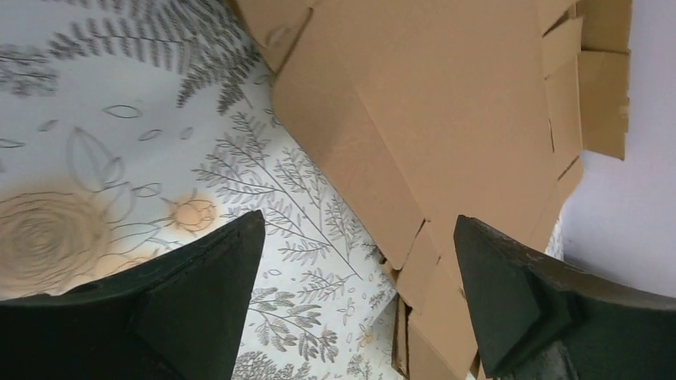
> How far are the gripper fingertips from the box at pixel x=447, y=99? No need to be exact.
Around 0.17 m, I'd say.
